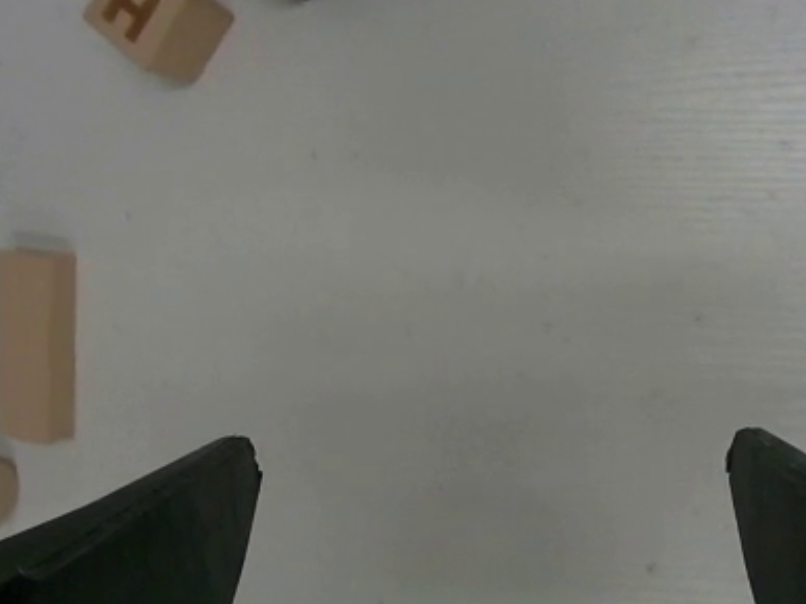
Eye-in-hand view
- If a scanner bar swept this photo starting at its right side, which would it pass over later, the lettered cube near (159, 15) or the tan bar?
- the tan bar
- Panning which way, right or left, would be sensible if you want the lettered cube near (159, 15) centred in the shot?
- left
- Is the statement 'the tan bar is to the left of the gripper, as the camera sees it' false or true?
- true
